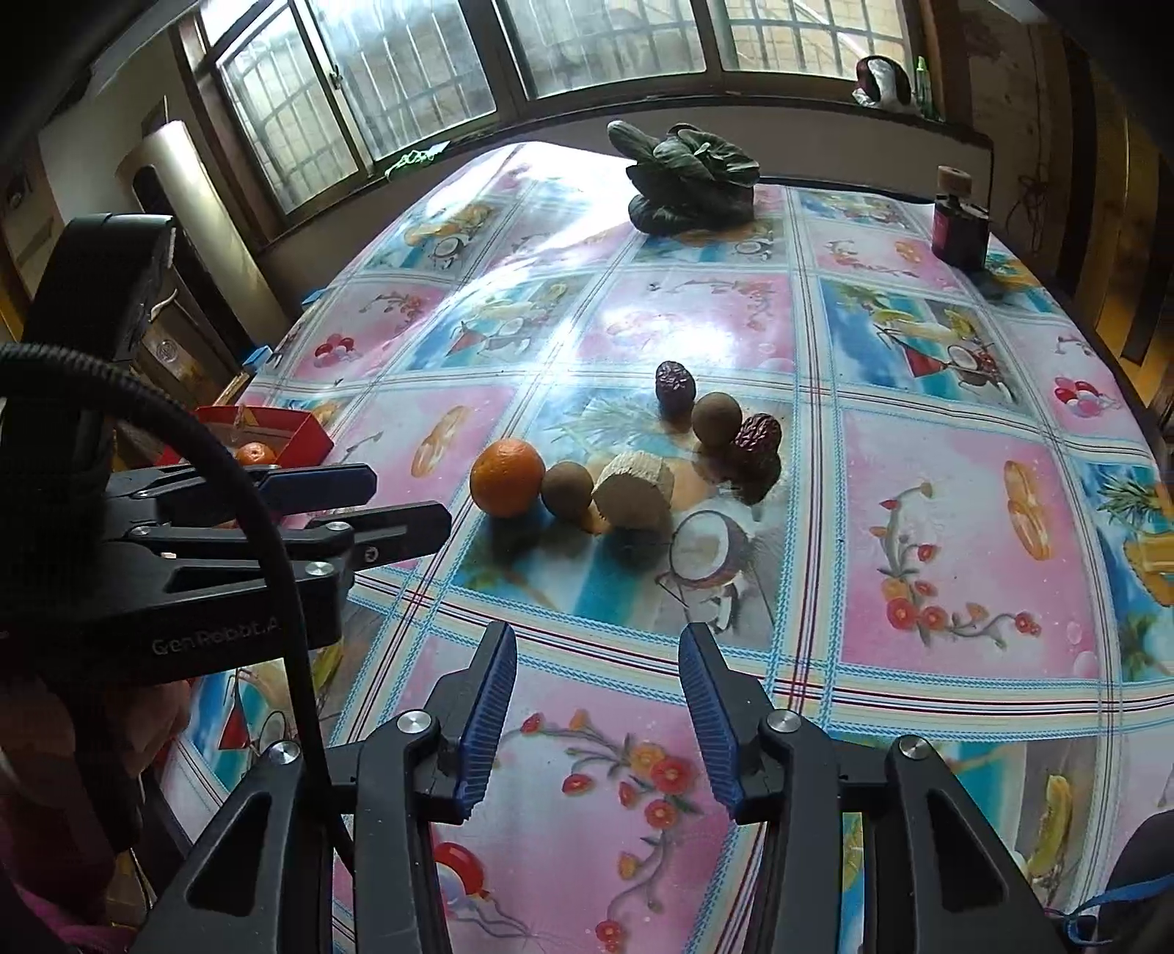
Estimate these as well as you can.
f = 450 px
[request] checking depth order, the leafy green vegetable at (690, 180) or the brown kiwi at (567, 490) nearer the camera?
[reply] the brown kiwi
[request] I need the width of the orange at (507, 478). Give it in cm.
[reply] around 3.0 centimeters
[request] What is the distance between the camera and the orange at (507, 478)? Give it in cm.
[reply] around 17.6 centimeters
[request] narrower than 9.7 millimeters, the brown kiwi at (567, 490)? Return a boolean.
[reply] false
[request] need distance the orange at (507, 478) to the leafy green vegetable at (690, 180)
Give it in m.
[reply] around 0.353 meters
